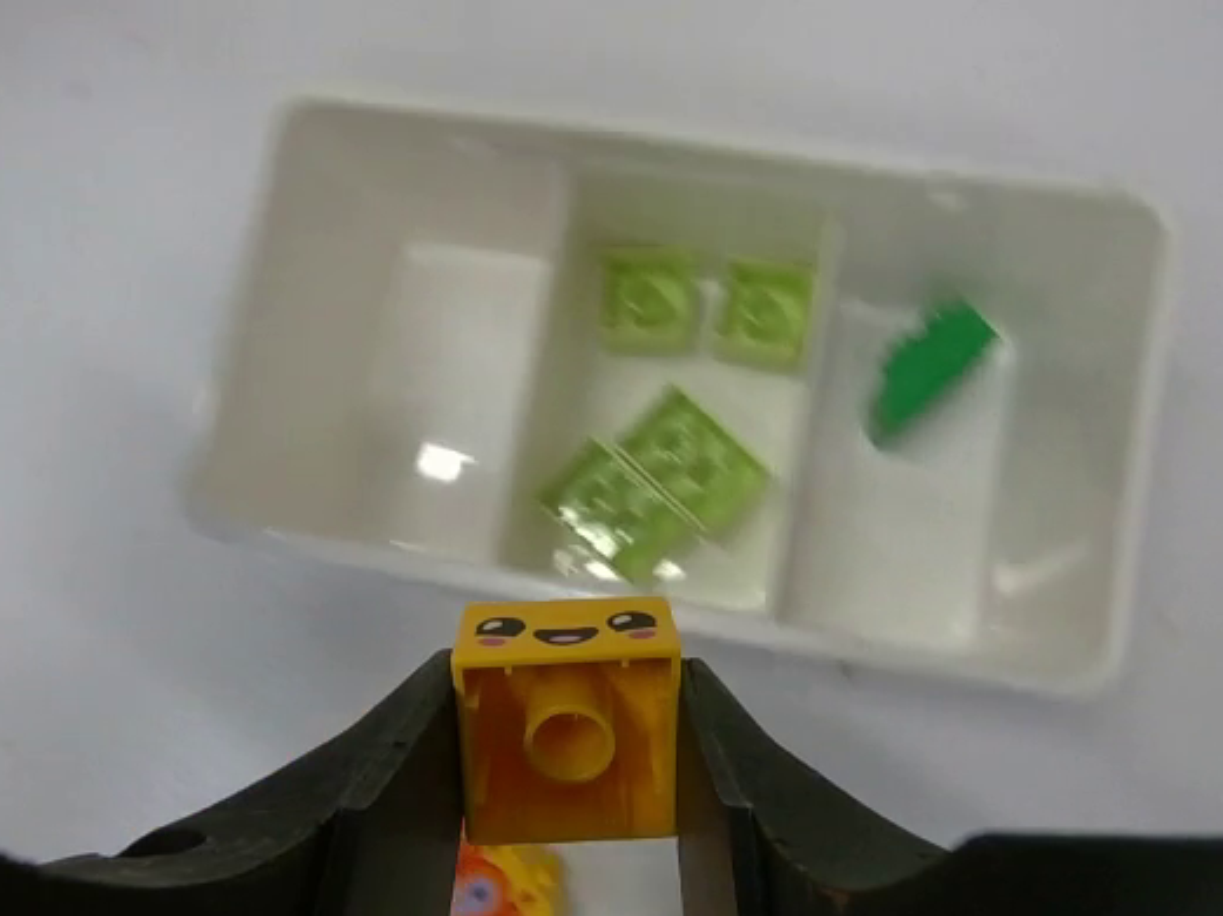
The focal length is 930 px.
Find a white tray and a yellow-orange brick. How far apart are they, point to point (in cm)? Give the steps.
White tray: pixel (254, 376), depth: about 28.7 cm
Yellow-orange brick: pixel (564, 759), depth: about 13.0 cm
Offset in the image plane: about 13.4 cm
Depth offset = 28.7 - 13.0 = 15.7 cm
Straight-line distance = sqrt(offset in the image plane^2 + depth offset^2) = sqrt(13.4^2 + 15.7^2) = 20.6 cm
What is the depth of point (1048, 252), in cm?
28.5
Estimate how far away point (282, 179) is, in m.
0.285
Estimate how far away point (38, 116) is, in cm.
39.2
